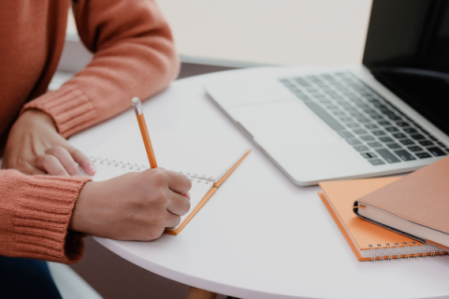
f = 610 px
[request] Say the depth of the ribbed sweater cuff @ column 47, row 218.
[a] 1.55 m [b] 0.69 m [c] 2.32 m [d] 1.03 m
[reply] [b] 0.69 m
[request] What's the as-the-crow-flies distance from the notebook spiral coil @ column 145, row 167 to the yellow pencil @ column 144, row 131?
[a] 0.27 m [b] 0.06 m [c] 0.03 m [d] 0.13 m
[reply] [d] 0.13 m
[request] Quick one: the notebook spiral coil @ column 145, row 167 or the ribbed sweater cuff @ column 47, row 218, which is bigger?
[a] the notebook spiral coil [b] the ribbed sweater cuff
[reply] [a] the notebook spiral coil
